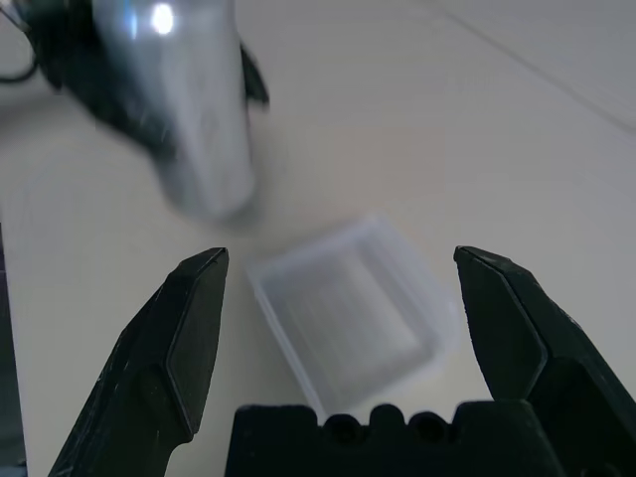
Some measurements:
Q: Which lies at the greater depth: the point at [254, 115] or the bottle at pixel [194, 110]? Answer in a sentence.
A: Of the point at [254, 115] and the bottle at pixel [194, 110], the more remote from the camera is the point at [254, 115].
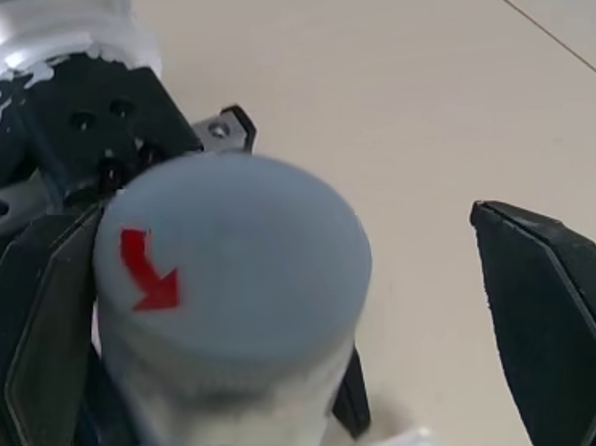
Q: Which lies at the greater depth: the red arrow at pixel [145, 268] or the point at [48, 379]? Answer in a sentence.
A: Of the red arrow at pixel [145, 268] and the point at [48, 379], the more remote from the camera is the red arrow at pixel [145, 268].
